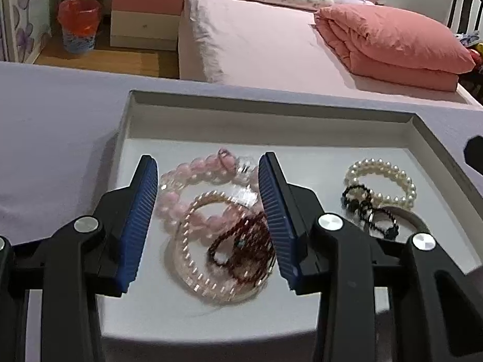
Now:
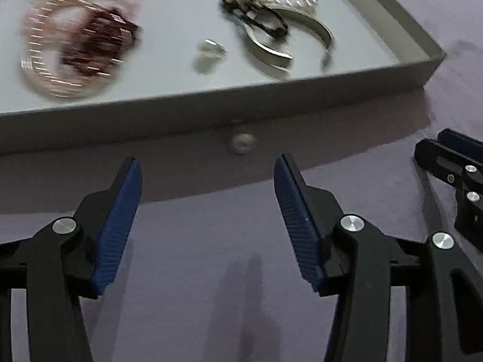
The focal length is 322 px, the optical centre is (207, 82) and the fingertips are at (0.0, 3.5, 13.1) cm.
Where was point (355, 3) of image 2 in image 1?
[441, 188]
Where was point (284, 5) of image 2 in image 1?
[393, 203]
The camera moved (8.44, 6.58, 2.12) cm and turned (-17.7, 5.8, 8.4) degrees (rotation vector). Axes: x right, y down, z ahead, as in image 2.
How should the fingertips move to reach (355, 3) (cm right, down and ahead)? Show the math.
In image 1: (441, 188)
Lens distortion: too large to triangulate
Depth by eye ~ 28.0 cm
Right of the camera ~ 14.2 cm
Down from the camera ~ -7.6 cm
Offset = (right, down, depth) - fingertips = (14.2, -7.6, 28.0) - (0.0, 3.5, 13.1) = (14.2, -11.1, 14.9) cm
Is that point where the fingertips would close? no
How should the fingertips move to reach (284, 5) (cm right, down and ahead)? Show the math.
In image 1: (393, 203)
Lens distortion: too large to triangulate
Depth by eye ~ 24.5 cm
Right of the camera ~ 6.1 cm
Down from the camera ~ -6.1 cm
Offset = (right, down, depth) - fingertips = (6.1, -6.1, 24.5) - (0.0, 3.5, 13.1) = (6.1, -9.6, 11.4) cm
Is that point where the fingertips would close? no
